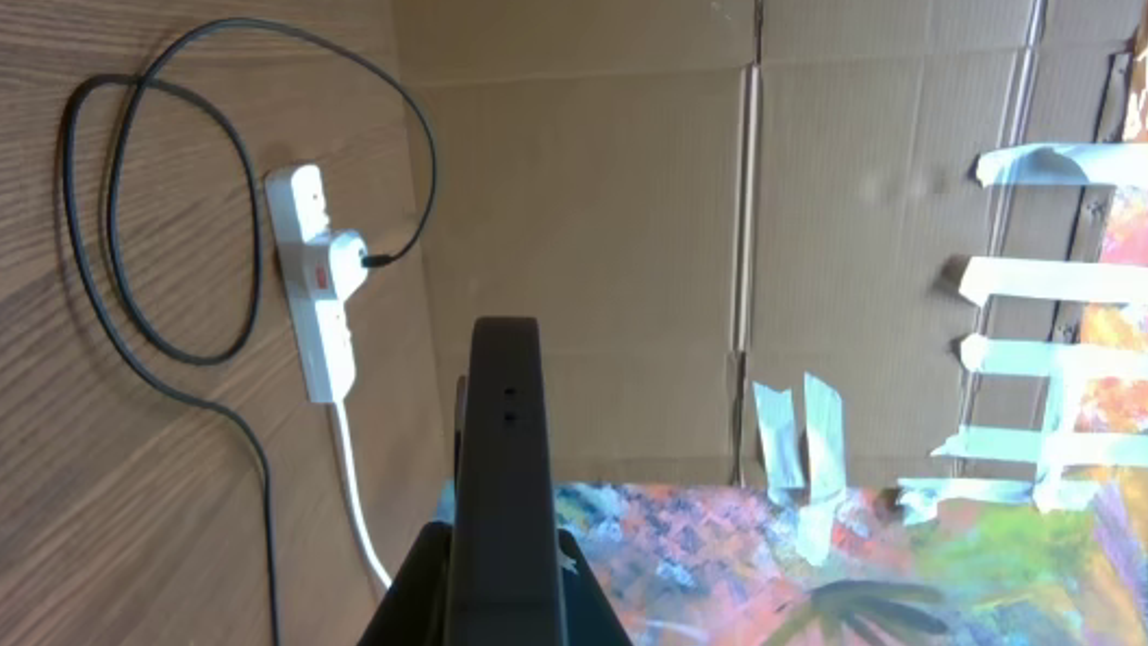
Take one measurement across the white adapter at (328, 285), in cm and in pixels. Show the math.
Physical size ~ 20.6 cm
Endpoints: (305, 166), (350, 390)
Apparent size = sqrt((350 - 305)**2 + (390 - 166)**2) = 228 px
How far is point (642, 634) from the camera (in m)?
1.210
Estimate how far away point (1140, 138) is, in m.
0.826
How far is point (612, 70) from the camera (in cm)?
87.3
